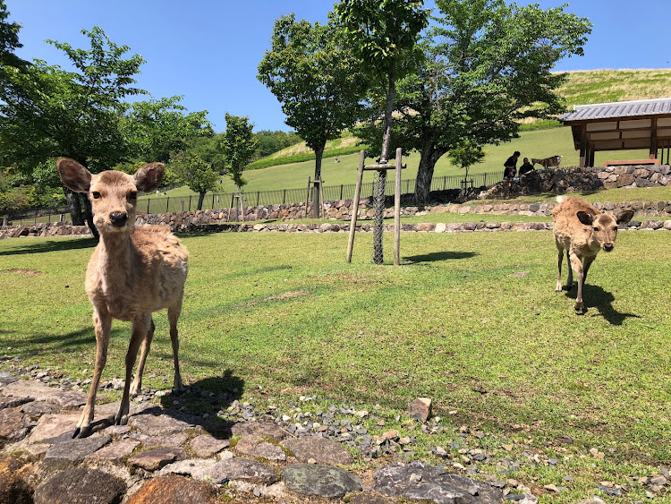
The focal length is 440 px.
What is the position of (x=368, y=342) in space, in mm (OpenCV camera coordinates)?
(455, 1259, 6090)

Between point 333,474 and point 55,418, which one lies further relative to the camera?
point 55,418

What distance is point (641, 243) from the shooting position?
1120 centimetres

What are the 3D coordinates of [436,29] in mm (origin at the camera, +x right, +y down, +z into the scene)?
(6153, -13565, 26719)

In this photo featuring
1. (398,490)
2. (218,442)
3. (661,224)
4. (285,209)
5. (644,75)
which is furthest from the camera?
(644,75)

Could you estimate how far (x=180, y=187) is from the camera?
245 feet

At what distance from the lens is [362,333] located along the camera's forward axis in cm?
643

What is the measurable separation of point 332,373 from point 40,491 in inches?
116

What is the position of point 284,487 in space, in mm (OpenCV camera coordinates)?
(-355, 1651, 3066)

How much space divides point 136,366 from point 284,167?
67.3 meters

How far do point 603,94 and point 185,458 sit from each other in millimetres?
75321

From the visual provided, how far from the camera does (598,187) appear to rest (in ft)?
74.8

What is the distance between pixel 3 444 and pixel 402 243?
12.9m

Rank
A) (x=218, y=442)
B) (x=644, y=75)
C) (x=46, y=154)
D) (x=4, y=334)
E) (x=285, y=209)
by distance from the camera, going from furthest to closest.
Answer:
(x=644, y=75) > (x=285, y=209) > (x=46, y=154) > (x=4, y=334) > (x=218, y=442)

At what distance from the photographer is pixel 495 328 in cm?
622

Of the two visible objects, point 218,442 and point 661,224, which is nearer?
point 218,442

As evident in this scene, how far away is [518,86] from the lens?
2528 cm

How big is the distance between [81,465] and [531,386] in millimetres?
4296

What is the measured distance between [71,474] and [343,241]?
14.1m

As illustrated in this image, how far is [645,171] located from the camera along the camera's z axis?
859 inches

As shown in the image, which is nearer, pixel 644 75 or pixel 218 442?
pixel 218 442

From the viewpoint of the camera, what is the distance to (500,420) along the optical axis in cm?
411

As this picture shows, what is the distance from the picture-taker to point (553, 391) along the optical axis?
458cm
